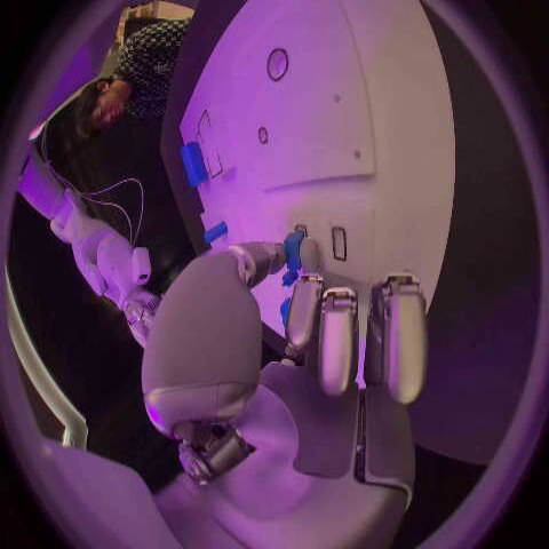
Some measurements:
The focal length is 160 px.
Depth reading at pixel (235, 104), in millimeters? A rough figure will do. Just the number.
122
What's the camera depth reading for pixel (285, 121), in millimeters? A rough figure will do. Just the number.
97
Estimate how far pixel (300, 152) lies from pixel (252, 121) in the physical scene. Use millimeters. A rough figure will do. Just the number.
61
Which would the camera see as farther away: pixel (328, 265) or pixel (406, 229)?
pixel (328, 265)
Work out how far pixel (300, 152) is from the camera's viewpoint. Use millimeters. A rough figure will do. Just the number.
103
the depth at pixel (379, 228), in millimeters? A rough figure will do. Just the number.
92
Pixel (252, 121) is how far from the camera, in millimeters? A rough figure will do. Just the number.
118
